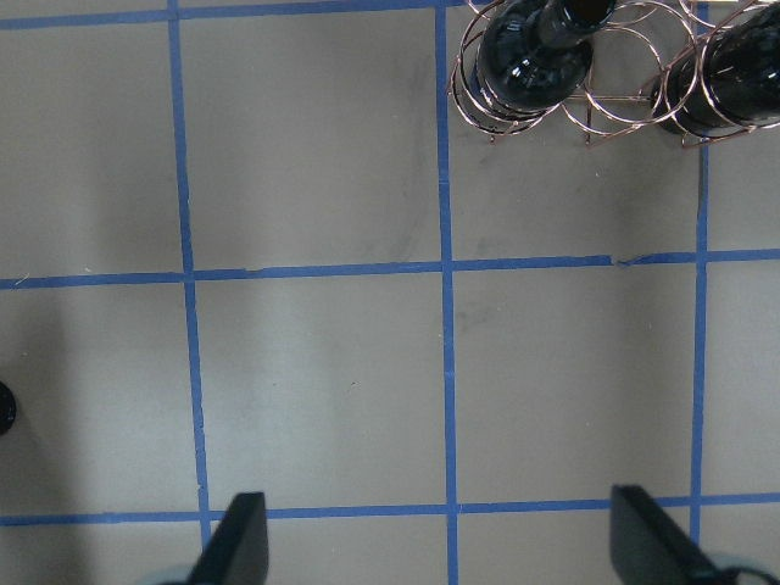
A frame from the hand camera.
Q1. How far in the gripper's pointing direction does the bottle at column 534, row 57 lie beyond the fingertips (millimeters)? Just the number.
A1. 191

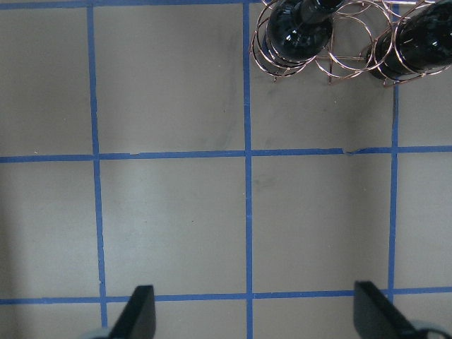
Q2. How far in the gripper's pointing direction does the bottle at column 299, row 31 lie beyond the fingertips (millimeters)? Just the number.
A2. 193

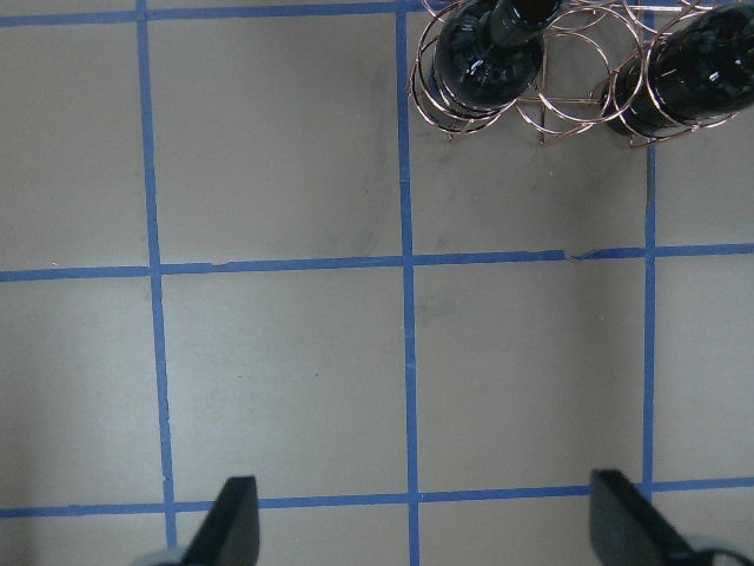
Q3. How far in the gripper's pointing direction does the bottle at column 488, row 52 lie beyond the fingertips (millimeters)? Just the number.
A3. 194

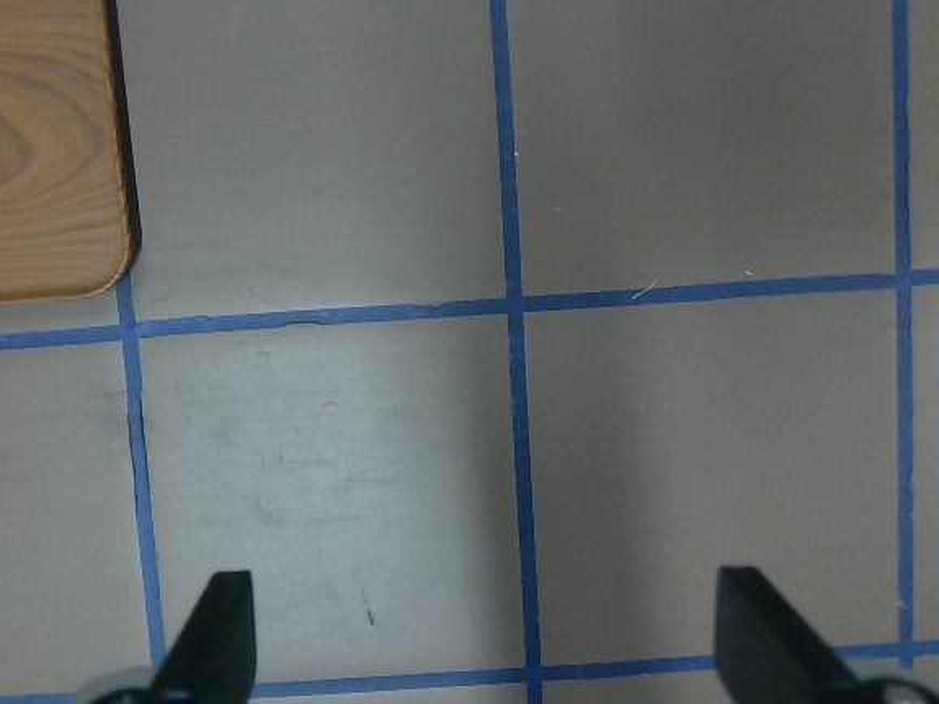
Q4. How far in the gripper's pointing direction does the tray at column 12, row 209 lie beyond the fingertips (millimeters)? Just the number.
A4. 316

